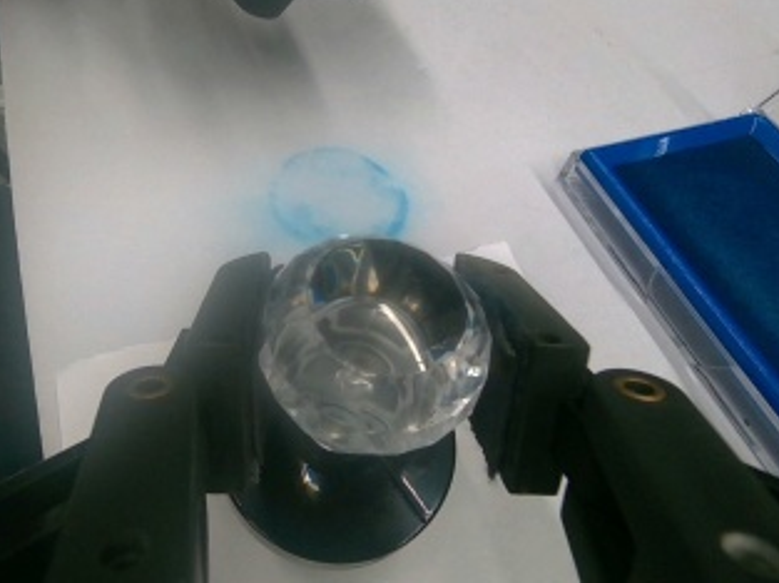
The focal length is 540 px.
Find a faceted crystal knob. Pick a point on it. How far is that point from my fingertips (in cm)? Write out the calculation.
Where the fingertips would meet: pixel (360, 315), depth ≈ 11.2 cm
Faceted crystal knob: pixel (374, 352), depth ≈ 8.2 cm
Forward = object depth - fingertip depth = 8.2 - 11.2 = -3.0 cm
Right of the fingertips ≈ 0.0 cm
Down from the fingertips ≈ 0.4 cm
Straight-line distance = √(forward² + right² + down²) = √((-3.0)² + 0.0² + 0.4²) = 3.0 cm
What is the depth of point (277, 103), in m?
0.214
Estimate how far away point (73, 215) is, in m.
0.180
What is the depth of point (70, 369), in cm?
15.3
